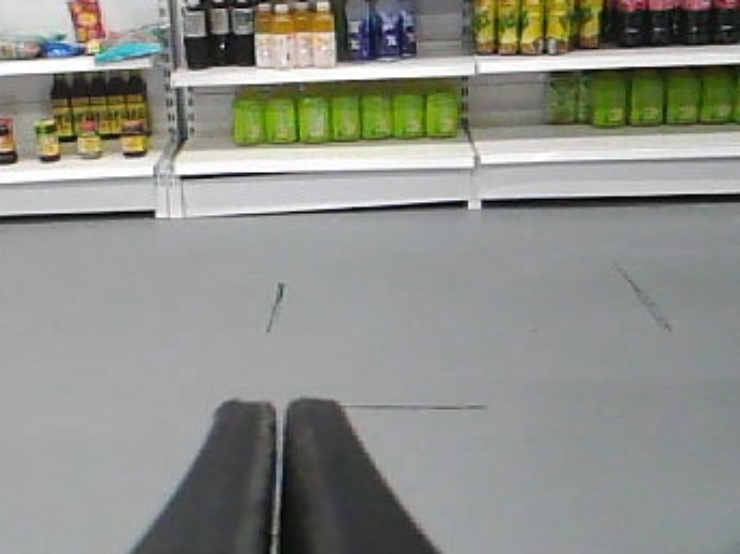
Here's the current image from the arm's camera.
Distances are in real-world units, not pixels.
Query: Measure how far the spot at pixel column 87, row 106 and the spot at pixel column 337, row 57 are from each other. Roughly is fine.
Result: 0.8 m
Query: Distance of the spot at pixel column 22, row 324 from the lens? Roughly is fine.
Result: 2.4 m
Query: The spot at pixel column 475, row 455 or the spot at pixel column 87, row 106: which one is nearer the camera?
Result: the spot at pixel column 475, row 455
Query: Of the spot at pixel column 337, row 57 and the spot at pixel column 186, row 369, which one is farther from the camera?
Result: the spot at pixel column 337, row 57
